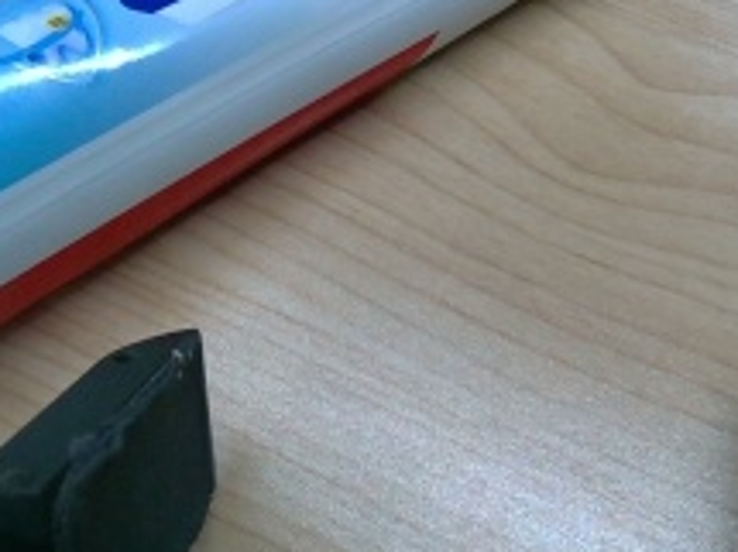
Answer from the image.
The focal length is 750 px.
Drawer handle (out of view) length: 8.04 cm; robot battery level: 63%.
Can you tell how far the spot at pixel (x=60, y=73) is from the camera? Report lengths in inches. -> approx. 4.1 in
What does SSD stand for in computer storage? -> Solid-state drive
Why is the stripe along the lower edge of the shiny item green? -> The stripe along that edge is red, not green.
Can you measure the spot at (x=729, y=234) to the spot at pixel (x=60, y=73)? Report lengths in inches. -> approx. 4.1 in
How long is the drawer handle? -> The drawer handle is 8.04 cm long.
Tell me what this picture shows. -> A close-up of a pale surface with wavy grain, with part of a shiny, mostly blue and white item at the top left and a dark gripper finger at the bottom left.
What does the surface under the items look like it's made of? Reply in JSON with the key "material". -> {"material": "wood or wood-look laminate"}
